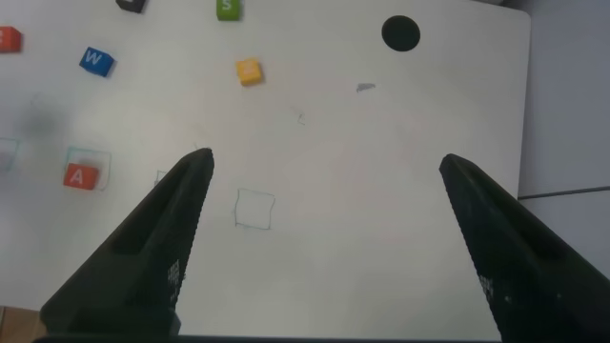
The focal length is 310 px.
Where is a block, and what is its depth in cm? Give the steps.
Position in the image: (96, 62)
Edges: (91, 72), (102, 51)
Size in the image = √((102 - 91)² + (72 - 51)²) = 24 px
Physical size ≈ 3.2 cm
Distance = focal length × physical size / size in the image = 310 × 3.2 / 24 = 41.3 cm
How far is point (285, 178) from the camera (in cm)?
42.3
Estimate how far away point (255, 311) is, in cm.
39.7
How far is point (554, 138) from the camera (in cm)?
41.3
